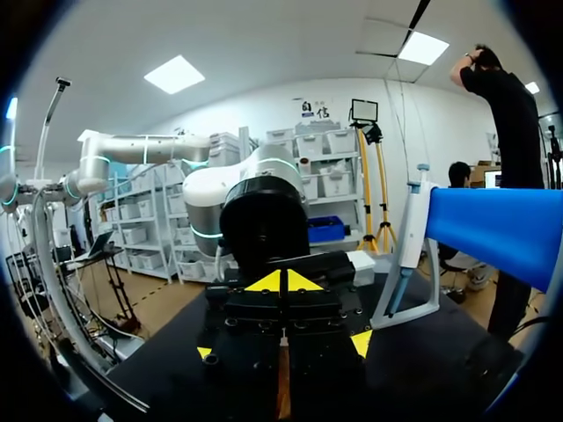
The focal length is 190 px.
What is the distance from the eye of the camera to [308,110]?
223.9cm

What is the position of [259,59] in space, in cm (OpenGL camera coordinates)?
(-30.6, 170.3, -165.8)

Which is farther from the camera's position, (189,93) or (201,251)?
(189,93)

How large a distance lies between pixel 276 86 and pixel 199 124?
1.301 metres

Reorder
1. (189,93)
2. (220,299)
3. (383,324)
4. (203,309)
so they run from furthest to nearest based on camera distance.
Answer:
1. (189,93)
2. (203,309)
3. (383,324)
4. (220,299)

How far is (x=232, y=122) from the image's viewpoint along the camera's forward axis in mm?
2383

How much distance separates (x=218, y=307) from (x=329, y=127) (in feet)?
7.932

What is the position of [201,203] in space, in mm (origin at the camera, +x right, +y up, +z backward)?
(-129, 3, -268)

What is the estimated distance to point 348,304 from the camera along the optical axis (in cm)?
11.9

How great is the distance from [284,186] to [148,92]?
2855 mm

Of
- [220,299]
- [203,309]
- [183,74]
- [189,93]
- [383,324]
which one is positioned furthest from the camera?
[189,93]

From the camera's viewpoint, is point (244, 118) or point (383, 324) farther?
point (244, 118)

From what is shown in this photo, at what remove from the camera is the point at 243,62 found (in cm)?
168.2

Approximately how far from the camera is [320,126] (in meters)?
2.219

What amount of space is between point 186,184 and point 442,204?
0.380 meters

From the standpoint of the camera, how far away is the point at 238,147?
2126mm

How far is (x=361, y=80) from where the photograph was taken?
6.900 ft

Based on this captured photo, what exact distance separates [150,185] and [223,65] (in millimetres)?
1854

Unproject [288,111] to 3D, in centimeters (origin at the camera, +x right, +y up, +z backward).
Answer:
(3.8, 126.5, -227.4)

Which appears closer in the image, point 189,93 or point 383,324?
point 383,324

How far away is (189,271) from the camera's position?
200.7 cm

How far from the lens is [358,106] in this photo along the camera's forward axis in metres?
1.413

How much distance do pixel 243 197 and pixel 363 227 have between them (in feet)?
7.333
